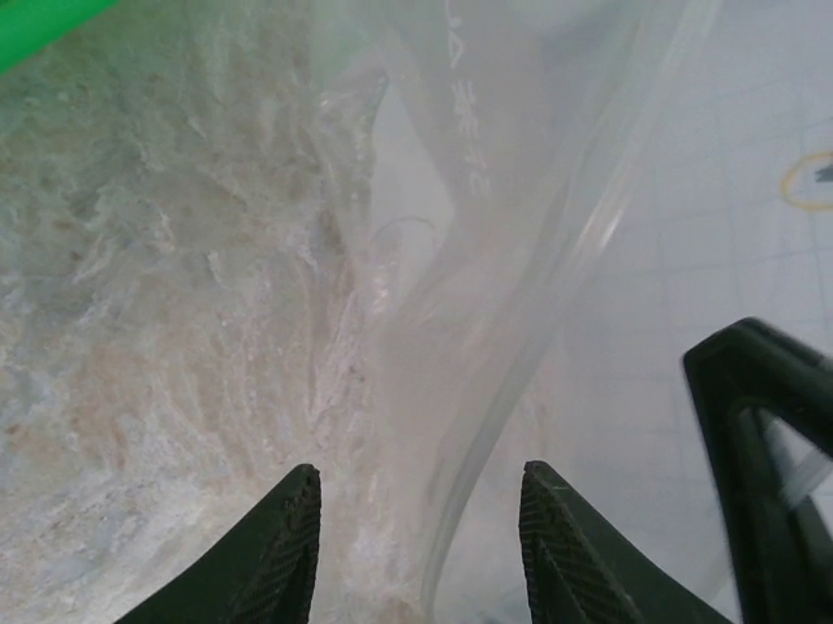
Operator: State the gripper-frame displacement from the fingertips to the green basket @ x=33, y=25.
[1] 145 mm left, 82 mm down and 147 mm forward [2] 145 mm right, 82 mm down and 147 mm forward [3] 145 mm right, 82 mm up and 147 mm forward [4] 145 mm left, 82 mm up and 147 mm forward
Robot: 4
